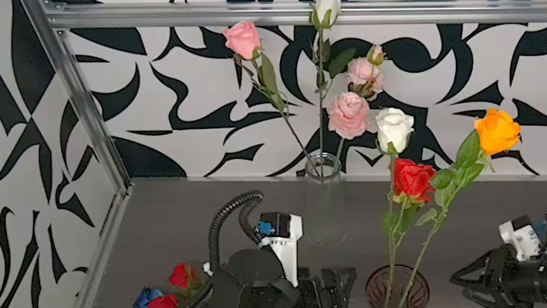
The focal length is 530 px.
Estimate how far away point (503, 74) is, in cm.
109.5
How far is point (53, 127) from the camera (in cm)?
103.9
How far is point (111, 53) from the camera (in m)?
1.037
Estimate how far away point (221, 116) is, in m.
1.169
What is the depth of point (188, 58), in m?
1.031
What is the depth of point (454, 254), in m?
0.802
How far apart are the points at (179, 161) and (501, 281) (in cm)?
85.2
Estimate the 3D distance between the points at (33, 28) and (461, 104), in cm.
84.5
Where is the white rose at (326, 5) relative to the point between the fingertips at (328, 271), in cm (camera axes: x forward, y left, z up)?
15.5, 1.1, 44.0
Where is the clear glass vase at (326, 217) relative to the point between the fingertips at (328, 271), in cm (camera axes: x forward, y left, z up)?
32.1, 1.9, 8.6
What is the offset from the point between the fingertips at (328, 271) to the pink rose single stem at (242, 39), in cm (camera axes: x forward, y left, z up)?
11.1, 14.4, 36.6
